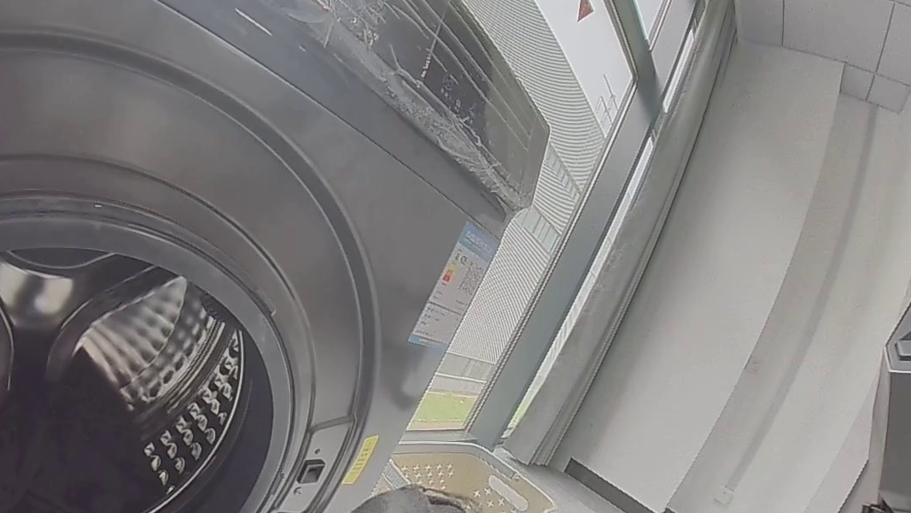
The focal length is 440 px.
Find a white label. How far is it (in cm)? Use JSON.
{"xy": [463, 275], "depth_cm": 38.7}
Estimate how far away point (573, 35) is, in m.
1.392
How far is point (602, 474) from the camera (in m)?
2.221
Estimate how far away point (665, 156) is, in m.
1.948
